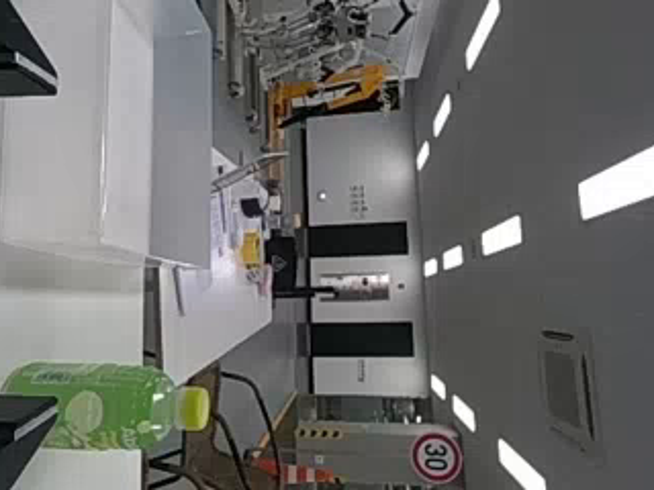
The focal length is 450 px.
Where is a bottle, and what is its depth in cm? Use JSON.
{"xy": [123, 403], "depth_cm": 31.3}
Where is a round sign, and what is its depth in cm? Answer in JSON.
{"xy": [438, 458], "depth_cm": 416.9}
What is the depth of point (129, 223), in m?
0.55
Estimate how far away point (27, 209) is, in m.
0.34
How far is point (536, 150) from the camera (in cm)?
394.0
